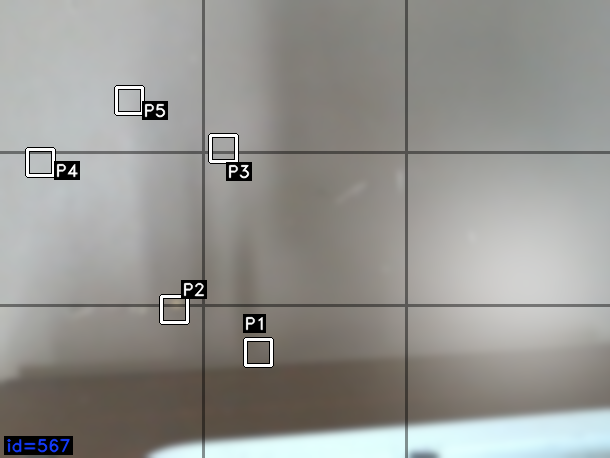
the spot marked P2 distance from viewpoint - 11 inches.
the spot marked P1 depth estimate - 12 inches.
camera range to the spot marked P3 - 11 inches.
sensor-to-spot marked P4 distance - 10 inches.
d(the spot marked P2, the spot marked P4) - 4 inches.
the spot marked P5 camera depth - 10 inches.
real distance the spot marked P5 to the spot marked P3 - 2 inches.
